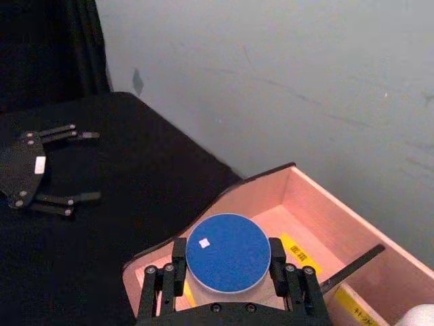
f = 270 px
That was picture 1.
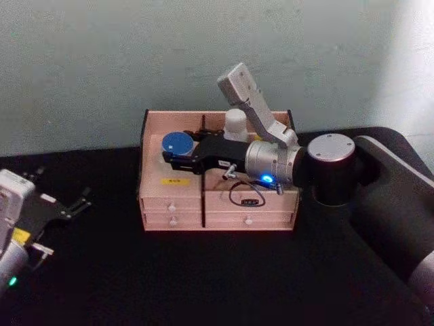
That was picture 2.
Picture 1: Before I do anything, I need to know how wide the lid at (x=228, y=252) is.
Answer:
0.046 m.
